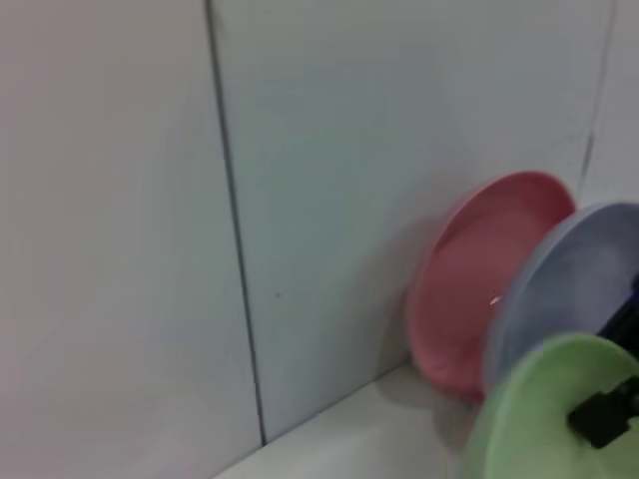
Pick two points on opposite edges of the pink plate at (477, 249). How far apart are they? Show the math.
Real span ≈ 18.6 cm
Opposite edges: (428, 378), (529, 172)
Span in pixels = √((529 - 428)² + (378 - 172)²) = 229 px
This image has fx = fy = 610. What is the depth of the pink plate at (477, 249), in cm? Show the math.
Distance = focal length · real span / span in pixels = 610 · 18.6 / 229 = 49.5 cm
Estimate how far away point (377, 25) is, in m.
0.403
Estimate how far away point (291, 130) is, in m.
0.396
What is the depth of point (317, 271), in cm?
46.4
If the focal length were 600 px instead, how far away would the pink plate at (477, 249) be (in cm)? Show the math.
Distance = focal length · real span / span in pixels = 600 · 18.6 / 229 = 48.7 cm
